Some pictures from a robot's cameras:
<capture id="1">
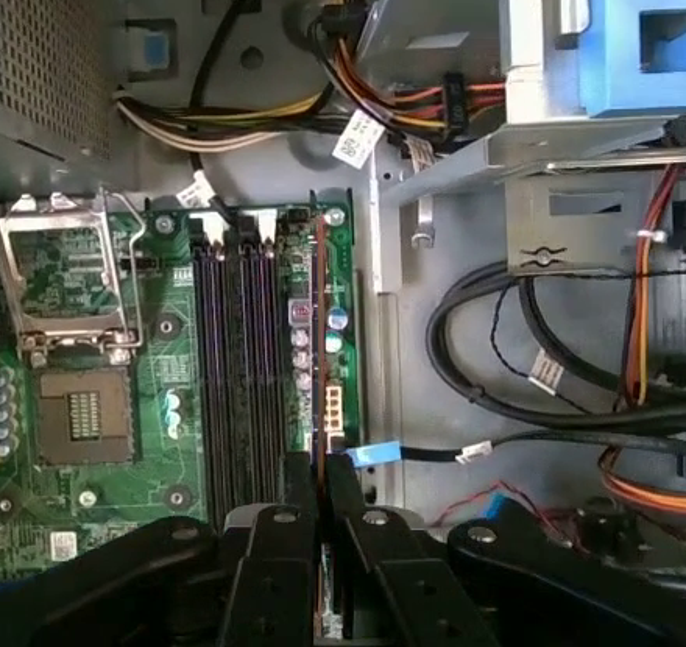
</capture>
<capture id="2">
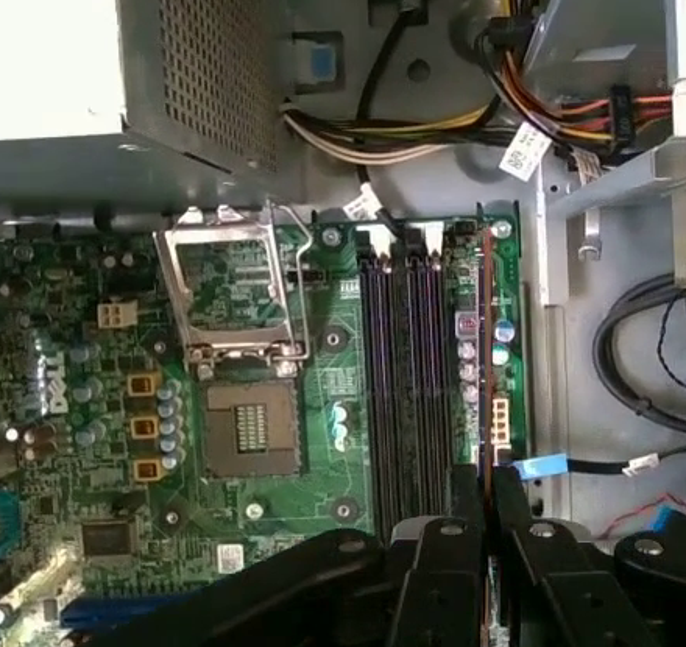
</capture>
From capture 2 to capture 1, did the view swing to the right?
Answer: yes
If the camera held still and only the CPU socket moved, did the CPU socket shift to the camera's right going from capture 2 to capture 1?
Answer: no
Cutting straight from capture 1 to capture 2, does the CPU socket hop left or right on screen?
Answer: right
